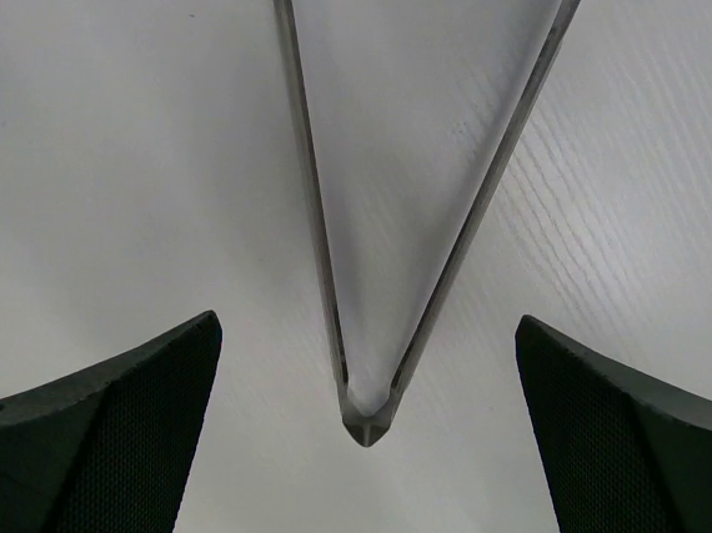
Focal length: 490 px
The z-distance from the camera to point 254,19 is 8.2 inches.
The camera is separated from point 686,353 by 8.7 inches.
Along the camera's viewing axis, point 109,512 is 3.5 inches out.
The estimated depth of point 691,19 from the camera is 7.5 inches.
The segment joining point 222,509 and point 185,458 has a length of 6.7 inches.
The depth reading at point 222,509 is 10.6 inches.
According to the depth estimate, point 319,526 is 10.4 inches from the camera.
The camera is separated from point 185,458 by 4.9 inches.
